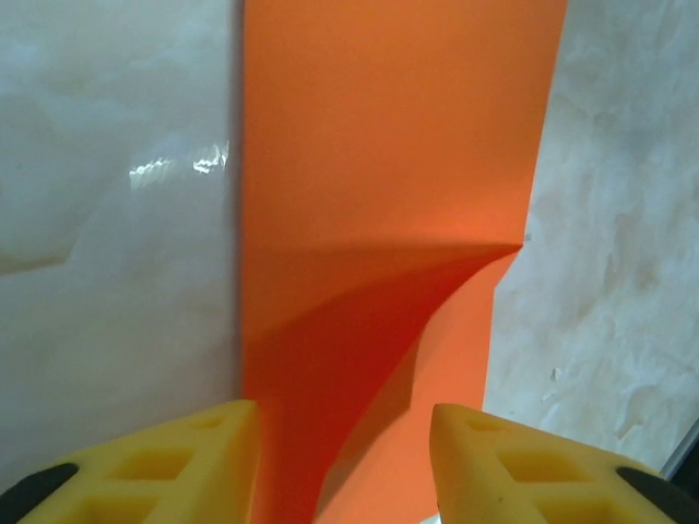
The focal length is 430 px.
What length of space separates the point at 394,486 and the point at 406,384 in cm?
3.5

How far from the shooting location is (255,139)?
9.5cm

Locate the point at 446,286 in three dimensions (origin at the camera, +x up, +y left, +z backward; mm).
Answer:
(-7, -33, -136)

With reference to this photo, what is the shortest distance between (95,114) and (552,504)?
0.098 meters

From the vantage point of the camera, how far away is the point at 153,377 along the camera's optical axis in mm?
93

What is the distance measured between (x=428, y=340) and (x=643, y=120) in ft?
0.506

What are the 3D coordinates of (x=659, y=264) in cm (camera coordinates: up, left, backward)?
(0.1, -17.1, -23.0)

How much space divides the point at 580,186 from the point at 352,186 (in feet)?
0.377

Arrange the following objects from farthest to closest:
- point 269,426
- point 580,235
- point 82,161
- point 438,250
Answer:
point 580,235 → point 438,250 → point 269,426 → point 82,161

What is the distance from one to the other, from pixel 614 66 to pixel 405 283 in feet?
0.445

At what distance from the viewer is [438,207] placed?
0.421 ft

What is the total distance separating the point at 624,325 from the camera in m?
0.218

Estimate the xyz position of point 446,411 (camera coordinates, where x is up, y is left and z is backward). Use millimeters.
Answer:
(-28, -20, -83)

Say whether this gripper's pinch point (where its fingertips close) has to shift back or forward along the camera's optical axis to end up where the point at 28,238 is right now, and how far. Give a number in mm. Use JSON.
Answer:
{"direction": "back", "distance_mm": 17}

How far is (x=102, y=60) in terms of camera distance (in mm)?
78

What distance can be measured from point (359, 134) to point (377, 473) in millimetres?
101

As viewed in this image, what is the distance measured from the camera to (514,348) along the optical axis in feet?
0.546

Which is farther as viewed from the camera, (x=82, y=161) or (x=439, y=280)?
(x=439, y=280)

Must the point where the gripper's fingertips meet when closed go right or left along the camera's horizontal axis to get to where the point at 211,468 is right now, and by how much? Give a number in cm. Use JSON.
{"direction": "left", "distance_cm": 2.0}

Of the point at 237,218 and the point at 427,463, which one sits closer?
the point at 237,218

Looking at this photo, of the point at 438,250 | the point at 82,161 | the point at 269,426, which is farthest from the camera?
the point at 438,250

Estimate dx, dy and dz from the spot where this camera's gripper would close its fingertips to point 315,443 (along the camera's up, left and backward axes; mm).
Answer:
(-15, 8, -24)

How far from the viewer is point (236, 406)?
0.280 ft

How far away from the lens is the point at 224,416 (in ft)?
0.266

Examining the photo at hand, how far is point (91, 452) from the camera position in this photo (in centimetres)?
6.7

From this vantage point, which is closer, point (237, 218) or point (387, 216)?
point (237, 218)

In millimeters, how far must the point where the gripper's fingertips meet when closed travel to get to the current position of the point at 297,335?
25
